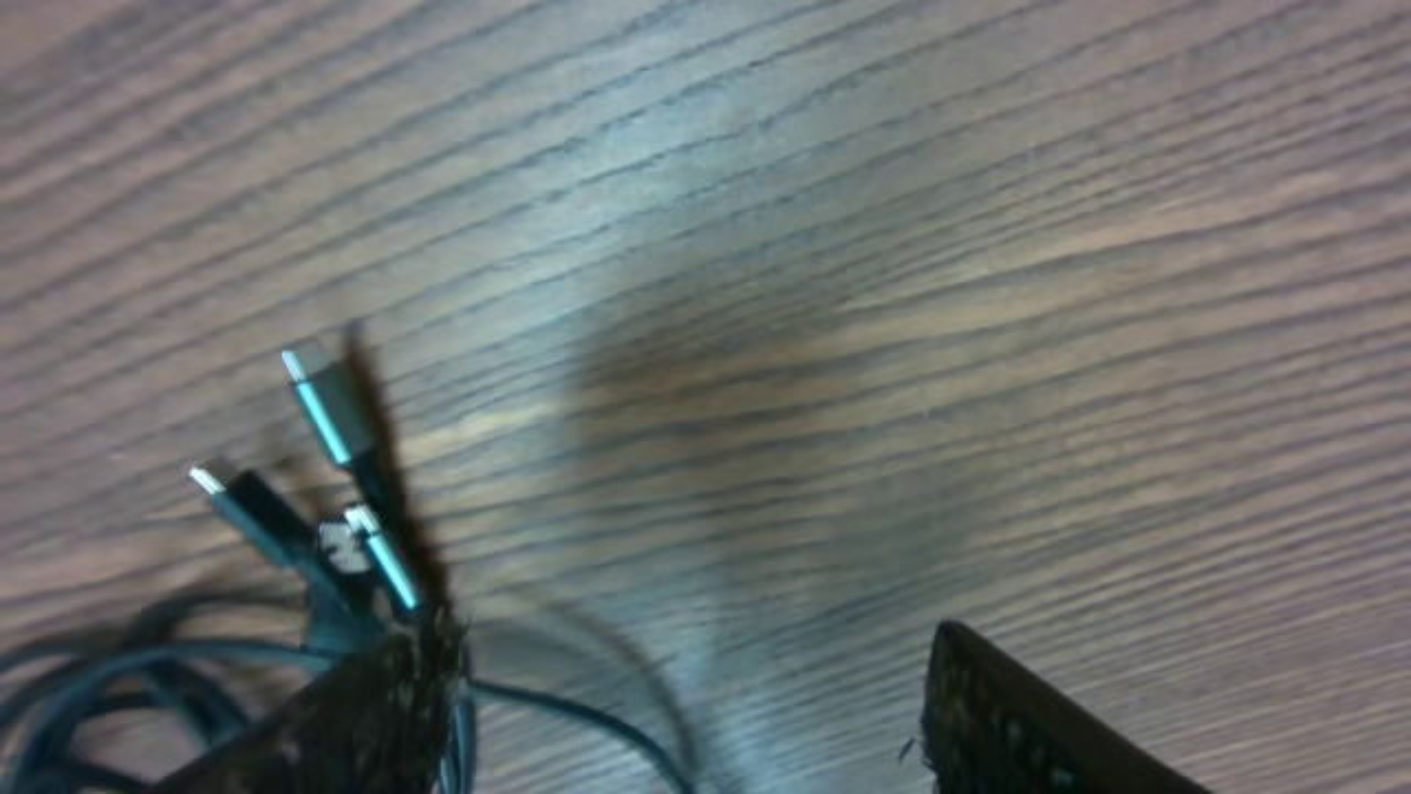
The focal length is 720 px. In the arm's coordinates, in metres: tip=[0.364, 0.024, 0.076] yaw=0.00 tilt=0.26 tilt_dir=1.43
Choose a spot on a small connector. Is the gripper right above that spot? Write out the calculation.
Small connector: pixel (325, 393)
Spot straight below the gripper: (688, 475)
Error right in the image ≈ -0.087 m
Error up in the image ≈ 0.021 m
Image right, in the arm's axes = (cos(yaw), sin(yaw)) = (cos(0.00), sin(0.00)) = (1.000, 0.000)
Image up, in the arm's axes = (-sin(yaw), cos(yaw)) = (0.000, 1.000)
Move = error right × image right + error up × image up = -0.087 × (1.000, 0.000) + 0.021 × (0.000, 1.000) = (-0.087, 0.021) m
Target = tip + move = (0.364, 0.024) + (-0.087, 0.021) = (0.277, 0.045) m
Length of the move = √((-0.087)² + 0.021²) = 0.089 m
Lined up (within 0.02 m)? 0.089 ≥ 0.02, so no
